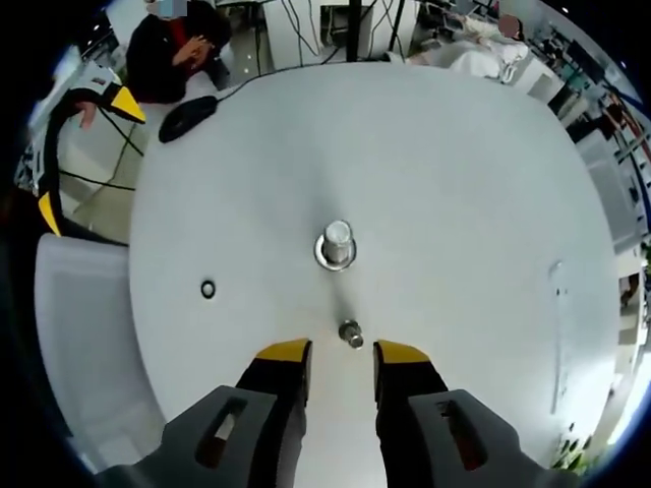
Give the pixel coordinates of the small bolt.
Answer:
(350, 332)

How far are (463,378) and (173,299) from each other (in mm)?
318

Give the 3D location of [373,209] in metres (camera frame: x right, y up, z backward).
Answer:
(0.040, 0.037, -0.206)

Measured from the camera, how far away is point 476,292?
0.187 metres

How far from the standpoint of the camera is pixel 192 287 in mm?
185

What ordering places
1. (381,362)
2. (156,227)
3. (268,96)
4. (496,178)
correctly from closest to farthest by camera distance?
(381,362)
(156,227)
(496,178)
(268,96)

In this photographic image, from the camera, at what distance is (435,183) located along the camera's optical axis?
216 mm

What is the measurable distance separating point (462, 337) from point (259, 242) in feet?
0.726

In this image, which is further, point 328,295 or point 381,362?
point 328,295

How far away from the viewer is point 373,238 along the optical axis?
0.199m

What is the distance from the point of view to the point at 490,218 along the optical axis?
0.682 ft

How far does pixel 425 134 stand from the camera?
0.234 meters

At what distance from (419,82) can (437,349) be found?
1.282 feet

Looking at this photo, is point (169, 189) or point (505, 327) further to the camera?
point (169, 189)

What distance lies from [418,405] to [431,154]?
10.12 inches

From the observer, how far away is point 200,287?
0.609 feet

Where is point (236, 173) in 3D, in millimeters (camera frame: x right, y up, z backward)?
(-108, 84, -215)

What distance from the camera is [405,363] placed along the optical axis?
0.257 feet
